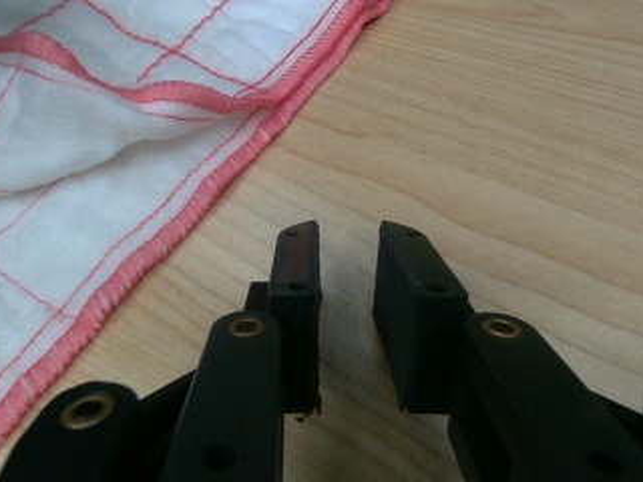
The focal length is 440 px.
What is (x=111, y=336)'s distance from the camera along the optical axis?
108 mm

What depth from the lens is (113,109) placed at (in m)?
0.12

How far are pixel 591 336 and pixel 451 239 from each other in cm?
4.0

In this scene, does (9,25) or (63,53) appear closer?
(63,53)

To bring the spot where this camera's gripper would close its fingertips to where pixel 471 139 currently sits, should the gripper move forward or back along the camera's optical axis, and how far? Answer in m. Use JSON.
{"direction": "forward", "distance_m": 0.028}

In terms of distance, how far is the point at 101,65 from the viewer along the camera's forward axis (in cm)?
14.8

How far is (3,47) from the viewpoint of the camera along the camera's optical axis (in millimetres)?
133

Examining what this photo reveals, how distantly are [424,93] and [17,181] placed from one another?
0.437 feet

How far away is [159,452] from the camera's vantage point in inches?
2.45

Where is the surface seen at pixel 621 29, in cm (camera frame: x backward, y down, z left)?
(-16.8, -8.0, -11.3)

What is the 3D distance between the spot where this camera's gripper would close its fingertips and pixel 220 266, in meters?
0.03

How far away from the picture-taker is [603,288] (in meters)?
0.11

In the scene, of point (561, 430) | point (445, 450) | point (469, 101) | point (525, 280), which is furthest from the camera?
point (469, 101)

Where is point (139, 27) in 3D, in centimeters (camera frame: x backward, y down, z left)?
(-15.9, -8.0, 6.8)

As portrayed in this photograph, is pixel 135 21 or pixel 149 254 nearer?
pixel 149 254

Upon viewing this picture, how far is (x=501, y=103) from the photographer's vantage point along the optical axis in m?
0.15

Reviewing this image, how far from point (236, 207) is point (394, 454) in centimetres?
7.7

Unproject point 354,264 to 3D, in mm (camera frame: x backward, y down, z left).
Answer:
(-118, 6, -9)

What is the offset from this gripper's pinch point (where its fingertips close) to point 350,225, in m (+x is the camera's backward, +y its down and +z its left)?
(-0.012, -0.011, -0.004)

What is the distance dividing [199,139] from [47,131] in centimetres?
4.4

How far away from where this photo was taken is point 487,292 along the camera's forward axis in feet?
0.37

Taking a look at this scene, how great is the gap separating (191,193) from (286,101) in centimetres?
4.7

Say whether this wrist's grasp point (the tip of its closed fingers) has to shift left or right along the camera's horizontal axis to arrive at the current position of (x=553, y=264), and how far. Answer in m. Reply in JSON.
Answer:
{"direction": "right", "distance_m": 0.057}

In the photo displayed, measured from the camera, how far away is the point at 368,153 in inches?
5.45

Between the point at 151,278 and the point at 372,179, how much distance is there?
70 millimetres

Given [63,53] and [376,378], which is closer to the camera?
[376,378]

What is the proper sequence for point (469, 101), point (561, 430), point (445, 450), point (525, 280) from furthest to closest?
point (469, 101) → point (525, 280) → point (445, 450) → point (561, 430)
